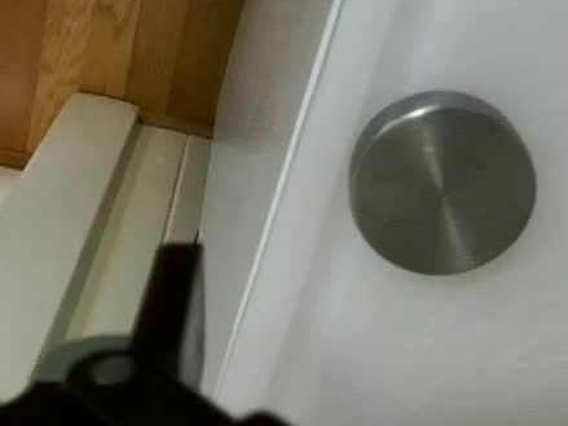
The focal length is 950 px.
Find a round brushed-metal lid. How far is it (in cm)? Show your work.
Position in the image: (439, 159)
Edge pixels: (349, 182), (535, 182)
Span in the image = 535 - 349 = 186 px
True span ~ 4.4 cm
Depth = focal length * true span / span in the image = 950 * 4.4 / 186 = 22.5 cm
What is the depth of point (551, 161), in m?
0.237
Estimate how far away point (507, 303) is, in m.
0.252
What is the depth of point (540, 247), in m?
0.246
